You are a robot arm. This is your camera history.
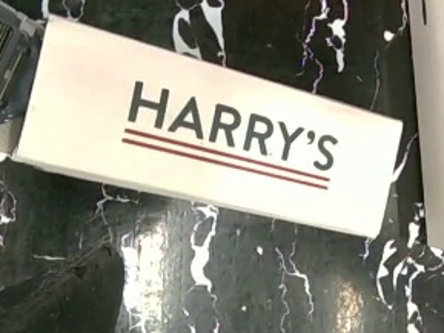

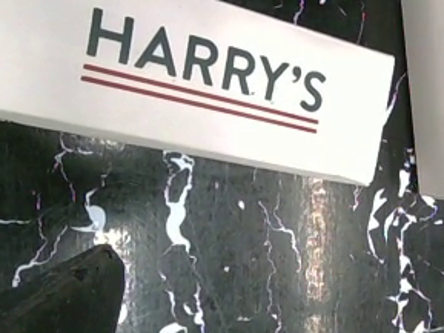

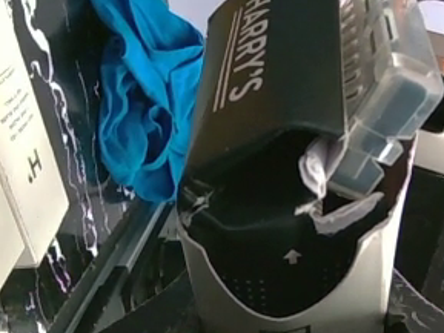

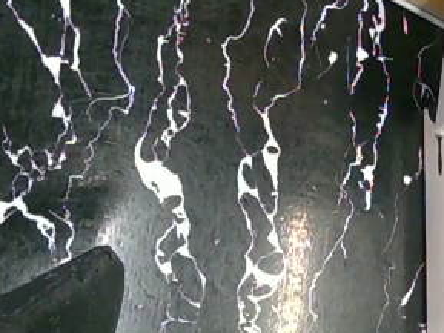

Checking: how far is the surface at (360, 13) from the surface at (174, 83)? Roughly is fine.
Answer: Roughly 5 inches
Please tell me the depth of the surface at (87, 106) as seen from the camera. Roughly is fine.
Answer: Roughly 11 inches
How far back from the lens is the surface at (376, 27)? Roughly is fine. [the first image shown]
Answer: Roughly 12 inches
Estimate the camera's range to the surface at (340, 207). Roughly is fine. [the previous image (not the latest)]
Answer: Roughly 3 inches
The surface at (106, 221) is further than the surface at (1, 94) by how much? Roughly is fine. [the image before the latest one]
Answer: Roughly 9 inches
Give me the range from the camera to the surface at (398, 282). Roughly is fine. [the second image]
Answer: Roughly 12 inches
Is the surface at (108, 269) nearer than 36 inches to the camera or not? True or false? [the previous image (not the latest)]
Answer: True
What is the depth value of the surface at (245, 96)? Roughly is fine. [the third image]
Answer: Roughly 3 inches
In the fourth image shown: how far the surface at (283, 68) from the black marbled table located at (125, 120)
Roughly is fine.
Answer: Roughly 4 inches
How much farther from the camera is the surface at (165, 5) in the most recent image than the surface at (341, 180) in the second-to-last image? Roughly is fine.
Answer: 8 inches
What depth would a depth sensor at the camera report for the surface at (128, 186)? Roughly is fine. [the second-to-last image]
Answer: Roughly 21 inches
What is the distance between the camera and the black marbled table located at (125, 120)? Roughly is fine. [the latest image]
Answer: Roughly 11 inches
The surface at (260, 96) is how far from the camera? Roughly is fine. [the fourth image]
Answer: Roughly 13 inches
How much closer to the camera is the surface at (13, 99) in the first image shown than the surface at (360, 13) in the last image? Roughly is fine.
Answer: 5 inches
